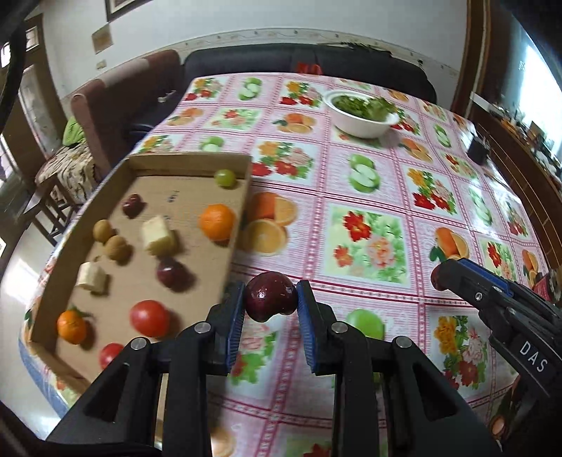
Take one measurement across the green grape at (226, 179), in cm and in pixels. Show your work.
True size ≈ 2.8 cm
Endpoints: (214, 179), (236, 179)
Size in pixels = 236 − 214 = 22 px
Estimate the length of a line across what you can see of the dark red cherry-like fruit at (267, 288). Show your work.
True size ≈ 2.3 cm
Endpoints: (263, 272), (275, 314)
Size in pixels = √((275 − 263)² + (314 − 272)²) = 44 px
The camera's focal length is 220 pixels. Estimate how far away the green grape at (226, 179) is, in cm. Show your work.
Distance from the camera = focal length × true size / size in pixels = 220 × 2.8 / 22 = 28.0 cm
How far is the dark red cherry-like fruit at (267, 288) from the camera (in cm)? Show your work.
Distance from the camera = focal length × true size / size in pixels = 220 × 2.3 / 44 = 11.5 cm
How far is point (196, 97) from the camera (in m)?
0.444
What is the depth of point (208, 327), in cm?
7.7
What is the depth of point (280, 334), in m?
0.165
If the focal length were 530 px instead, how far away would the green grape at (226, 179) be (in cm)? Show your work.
Distance from the camera = focal length × true size / size in pixels = 530 × 2.8 / 22 = 67.5 cm
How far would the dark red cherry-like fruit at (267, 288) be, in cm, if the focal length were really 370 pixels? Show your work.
Distance from the camera = focal length × true size / size in pixels = 370 × 2.3 / 44 = 19.3 cm
